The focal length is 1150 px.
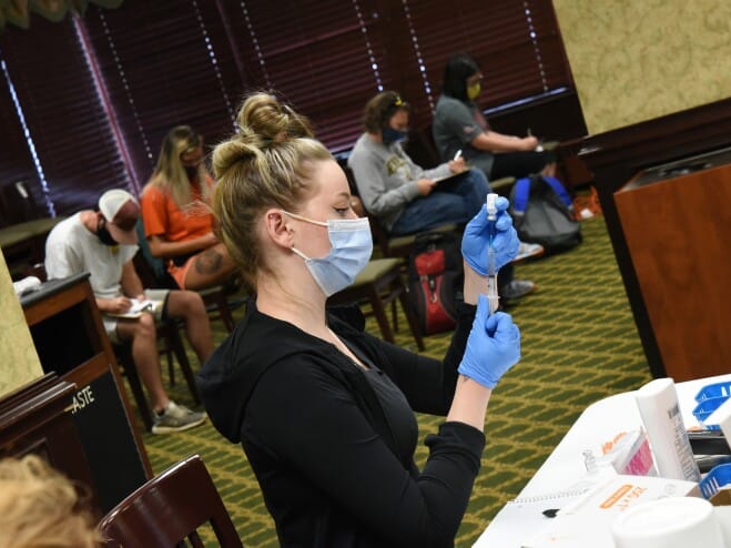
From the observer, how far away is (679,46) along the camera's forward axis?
12.9 feet

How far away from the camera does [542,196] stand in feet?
24.5

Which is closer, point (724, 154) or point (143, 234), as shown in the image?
point (724, 154)

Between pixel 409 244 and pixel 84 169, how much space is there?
426 centimetres

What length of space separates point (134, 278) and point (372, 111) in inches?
62.6

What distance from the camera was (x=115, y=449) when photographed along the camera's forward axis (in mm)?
4448

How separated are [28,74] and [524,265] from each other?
4.41 m

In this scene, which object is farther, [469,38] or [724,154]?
[469,38]

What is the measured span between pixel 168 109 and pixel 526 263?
3.94 metres

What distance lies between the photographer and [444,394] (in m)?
2.26

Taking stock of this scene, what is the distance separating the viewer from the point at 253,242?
2.07m

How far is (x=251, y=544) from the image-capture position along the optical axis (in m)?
3.92

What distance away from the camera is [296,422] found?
177 cm

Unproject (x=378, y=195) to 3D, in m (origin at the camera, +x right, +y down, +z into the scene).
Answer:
(0.07, -0.43, 6.35)

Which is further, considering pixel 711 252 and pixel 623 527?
pixel 711 252

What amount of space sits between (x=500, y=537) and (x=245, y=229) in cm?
74

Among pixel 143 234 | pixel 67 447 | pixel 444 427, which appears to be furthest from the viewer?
pixel 143 234

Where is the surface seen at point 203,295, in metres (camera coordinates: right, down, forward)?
(-0.90, 0.12, 6.42)

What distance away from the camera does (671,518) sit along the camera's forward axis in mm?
1135

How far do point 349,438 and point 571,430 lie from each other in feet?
1.59

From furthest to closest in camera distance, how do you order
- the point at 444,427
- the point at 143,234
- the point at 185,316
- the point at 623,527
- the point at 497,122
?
1. the point at 497,122
2. the point at 143,234
3. the point at 185,316
4. the point at 444,427
5. the point at 623,527

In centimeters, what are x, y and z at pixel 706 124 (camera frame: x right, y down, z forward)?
(114, -50, 389)

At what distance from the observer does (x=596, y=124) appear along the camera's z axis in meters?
4.07
